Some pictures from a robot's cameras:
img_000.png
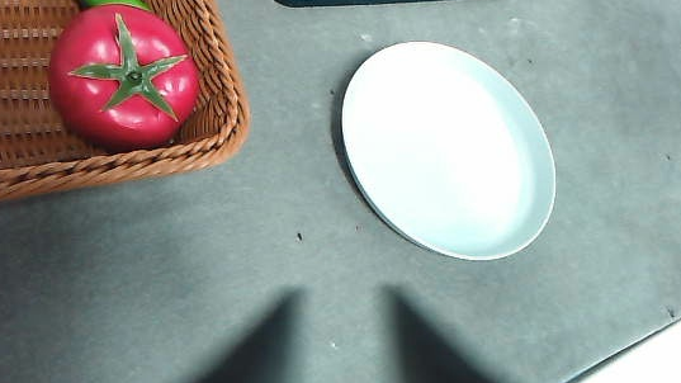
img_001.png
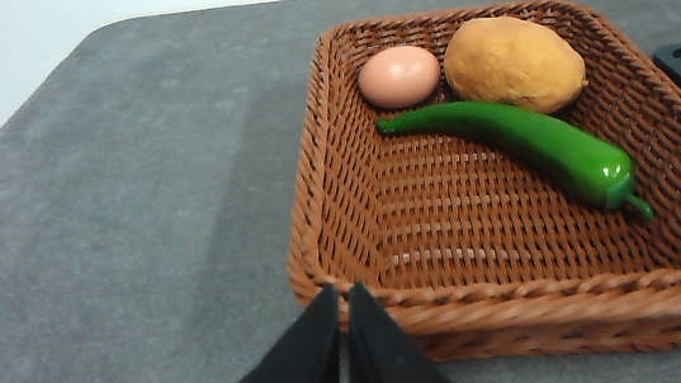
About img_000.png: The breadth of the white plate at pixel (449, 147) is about 18.8 centimeters.
